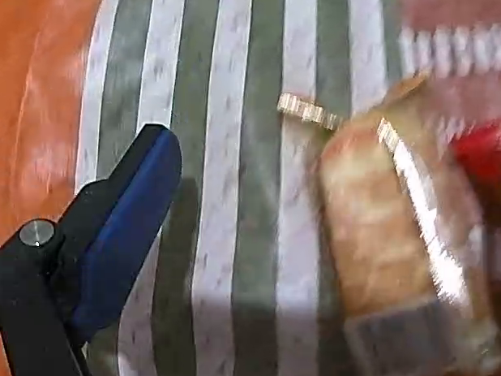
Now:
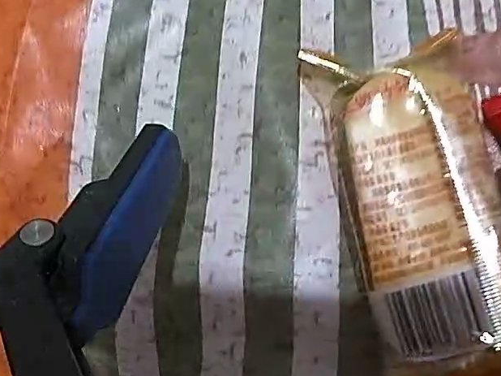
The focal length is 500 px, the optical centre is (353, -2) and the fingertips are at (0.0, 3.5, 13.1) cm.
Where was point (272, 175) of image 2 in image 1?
[257, 211]
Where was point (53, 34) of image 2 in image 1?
[54, 79]
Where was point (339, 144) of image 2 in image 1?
[316, 186]
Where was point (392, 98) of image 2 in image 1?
[363, 144]
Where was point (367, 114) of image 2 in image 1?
[340, 159]
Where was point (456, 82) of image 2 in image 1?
[429, 122]
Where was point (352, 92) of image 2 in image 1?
[327, 138]
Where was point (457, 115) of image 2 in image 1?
[427, 156]
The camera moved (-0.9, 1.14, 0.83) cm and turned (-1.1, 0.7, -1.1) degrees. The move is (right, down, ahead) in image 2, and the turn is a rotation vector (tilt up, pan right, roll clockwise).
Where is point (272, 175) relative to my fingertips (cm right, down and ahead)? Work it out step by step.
Match in image 1: (257, 211)
Lens distortion: too large to triangulate
Depth ~ 12.6 cm
Right of the camera ~ -2.2 cm
Down from the camera ~ 4.7 cm
From the fingertips = (right, down, depth) - fingertips = (-2.2, 4.7, 12.6) - (0.0, 3.5, 13.1) = (-2.2, 1.2, -0.5) cm
Between the fingers? maybe
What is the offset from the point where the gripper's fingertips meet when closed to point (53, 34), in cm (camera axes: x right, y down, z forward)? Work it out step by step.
Match in image 1: (54, 79)
Lens distortion: too large to triangulate
Depth ~ 13.4 cm
Right of the camera ~ -9.3 cm
Down from the camera ~ 1.1 cm
From the fingertips = (right, down, depth) - fingertips = (-9.3, 1.1, 13.4) - (0.0, 3.5, 13.1) = (-9.3, -2.4, 0.3) cm
Between the fingers? no
